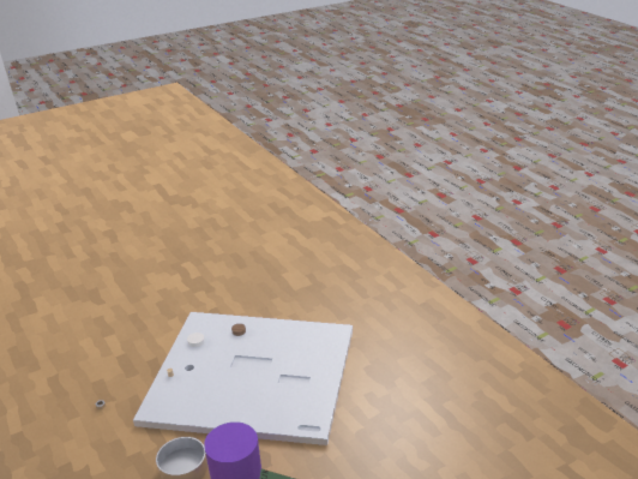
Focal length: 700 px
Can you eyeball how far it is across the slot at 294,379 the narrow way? around 1.4cm
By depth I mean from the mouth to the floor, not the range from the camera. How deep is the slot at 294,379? around 0.3cm
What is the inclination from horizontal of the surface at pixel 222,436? around 0 degrees
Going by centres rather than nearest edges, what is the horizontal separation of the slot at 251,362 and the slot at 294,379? around 6.2cm
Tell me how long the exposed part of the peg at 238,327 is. around 0.7cm
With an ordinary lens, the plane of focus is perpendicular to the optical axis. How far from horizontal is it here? around 58 degrees
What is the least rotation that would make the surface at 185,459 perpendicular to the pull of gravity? around 0 degrees
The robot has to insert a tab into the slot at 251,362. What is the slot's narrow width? around 2.2cm
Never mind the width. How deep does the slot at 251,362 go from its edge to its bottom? around 0.3cm
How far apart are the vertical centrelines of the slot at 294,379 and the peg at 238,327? around 11.9cm
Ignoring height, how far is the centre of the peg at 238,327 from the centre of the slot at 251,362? around 6.4cm
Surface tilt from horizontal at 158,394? around 0 degrees
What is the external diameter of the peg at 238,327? around 1.8cm
